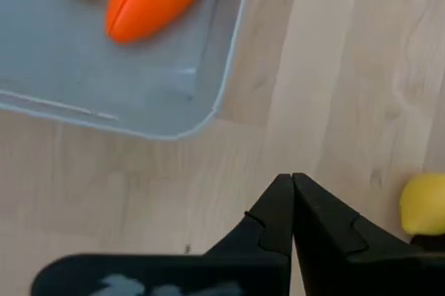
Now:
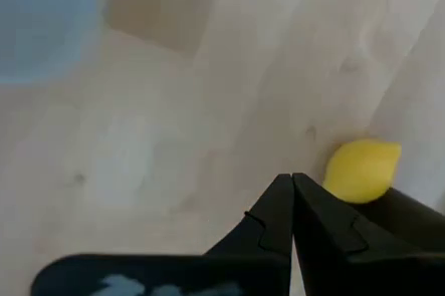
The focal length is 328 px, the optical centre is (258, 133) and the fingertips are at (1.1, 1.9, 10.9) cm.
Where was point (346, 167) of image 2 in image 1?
[415, 203]
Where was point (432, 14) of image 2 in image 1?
out of view
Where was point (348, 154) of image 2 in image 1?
[414, 189]
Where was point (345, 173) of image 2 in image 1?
[415, 208]
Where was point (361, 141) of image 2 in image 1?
[422, 177]
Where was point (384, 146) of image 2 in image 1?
out of view
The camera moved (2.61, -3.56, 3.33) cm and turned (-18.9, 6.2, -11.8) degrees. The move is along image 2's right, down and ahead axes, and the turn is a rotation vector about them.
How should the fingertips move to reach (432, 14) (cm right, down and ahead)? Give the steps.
In image 1: out of view, so can't triangulate
Depth ~ 22.3 cm
Right of the camera = (x - centre x) * depth / focal length = (432 - 258) * 22.3 / 328 = 11.8 cm
Down from the camera = (y - centre y) * depth / focal length = (14 - 133) * 22.3 / 328 = -8.1 cm
Offset = (right, down, depth) - fingertips = (11.8, -8.1, 22.3) - (1.1, 1.9, 10.9) = (10.7, -10.0, 11.4) cm
Is that point where the fingertips would close? no
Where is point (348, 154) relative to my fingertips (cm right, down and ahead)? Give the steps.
In image 1: (414, 189)
Lens distortion: small
With the camera's turn undone = (414, 189) rotated by (18.9, -6.2, 11.8) degrees = (368, 106)
Shift in y = 106 - 154 = -48 px
Pixels from centre = 106 - 133 = -27 px
Depth = (focal length * move down - pixels from centre * move ahead) / shift = (328 * (-3.56) - (-27) * 3.33) / (-48) = (-1167.68 - (-89.91)) / (-48) = -1077.77 / (-48) = 22.5 cm
Right of the camera = (x - centre x) * depth / focal length = (348 - 258) * 22.5 / 328 = 6.2 cm
Down from the camera = (y - centre y) * depth / focal length = (154 - 133) * 22.5 / 328 = 1.4 cm
Offset = (right, down, depth) - fingertips = (6.2, 1.4, 22.5) - (1.1, 1.9, 10.9) = (5.1, -0.5, 11.6) cm
Is that point where the fingertips would close? no
